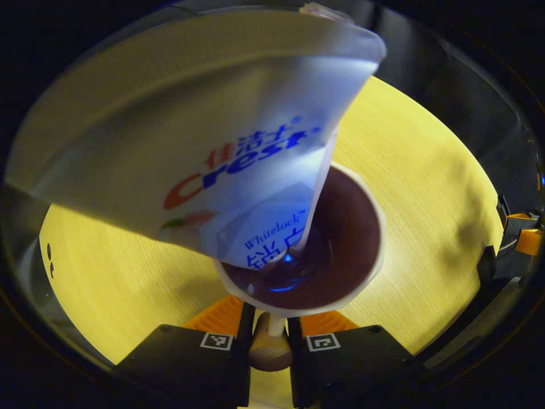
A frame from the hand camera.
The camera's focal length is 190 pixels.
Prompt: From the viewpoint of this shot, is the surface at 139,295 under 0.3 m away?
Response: yes

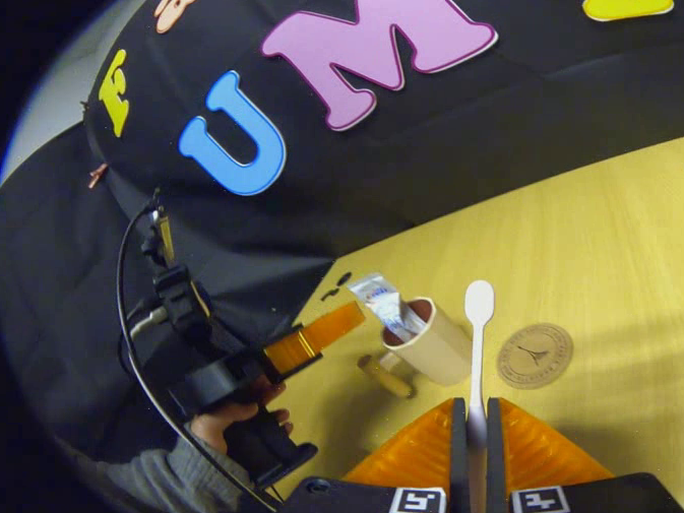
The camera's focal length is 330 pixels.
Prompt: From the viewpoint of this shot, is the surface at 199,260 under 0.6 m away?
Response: no

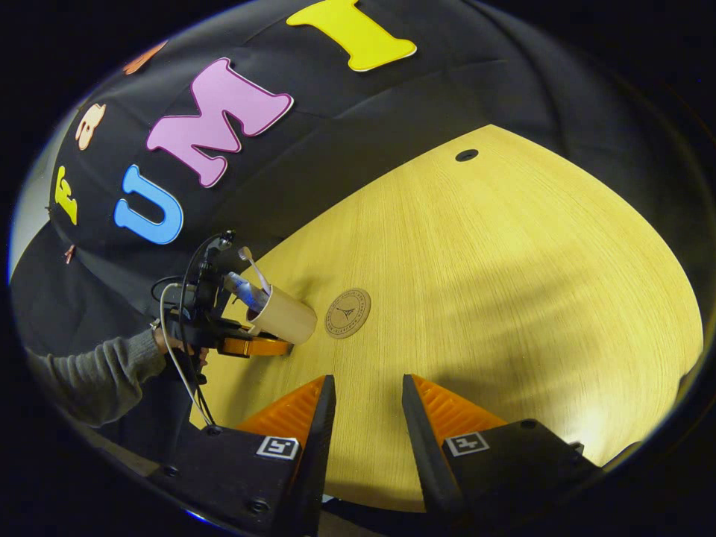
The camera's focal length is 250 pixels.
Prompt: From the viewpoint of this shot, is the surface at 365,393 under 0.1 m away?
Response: no

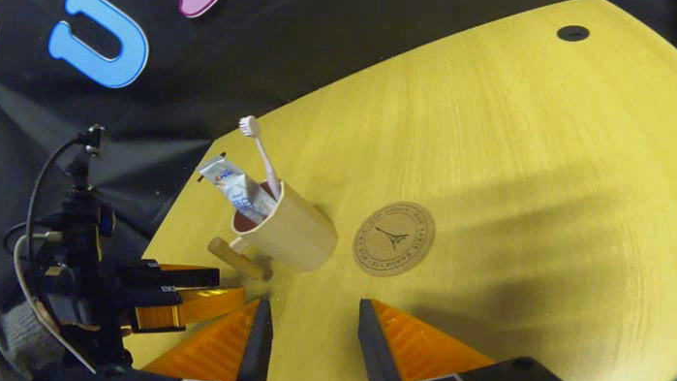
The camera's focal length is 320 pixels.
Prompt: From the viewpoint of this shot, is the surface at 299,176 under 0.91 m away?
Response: yes

